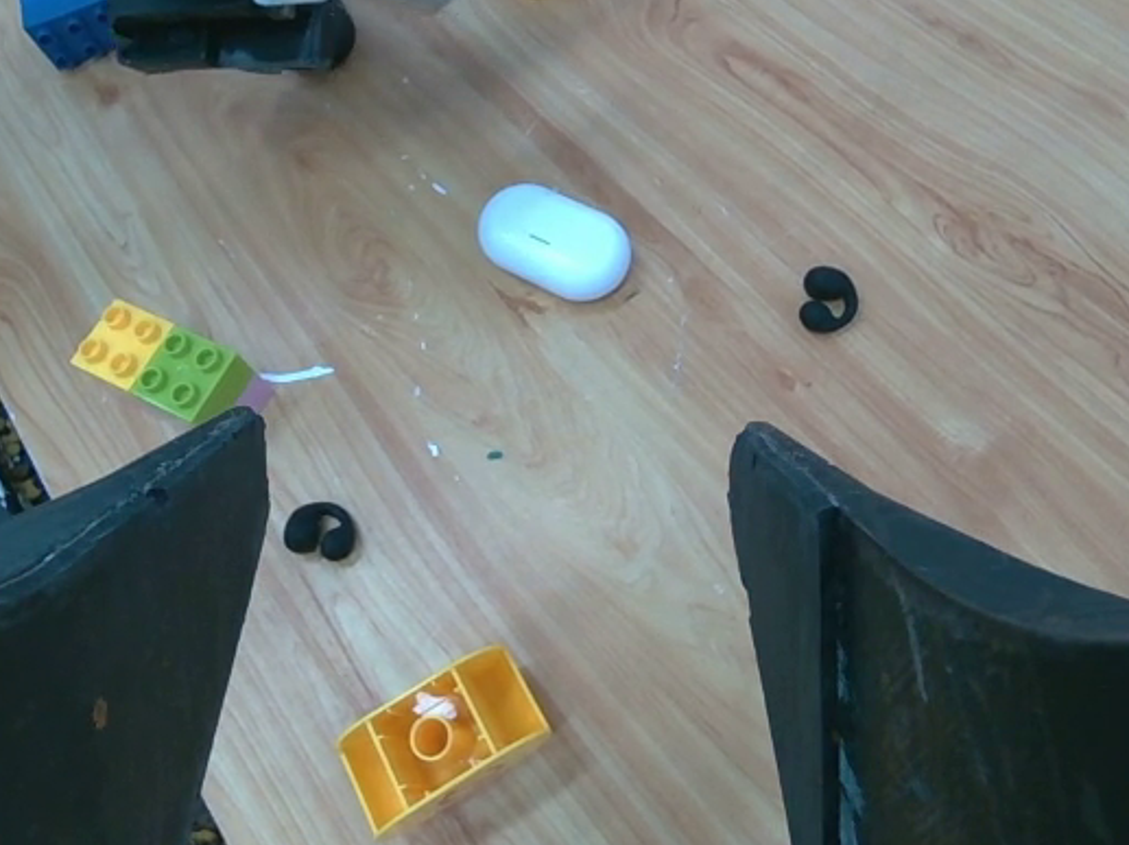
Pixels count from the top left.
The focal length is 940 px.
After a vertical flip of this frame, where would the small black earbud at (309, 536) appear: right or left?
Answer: Left
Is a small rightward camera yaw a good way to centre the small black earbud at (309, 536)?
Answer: No
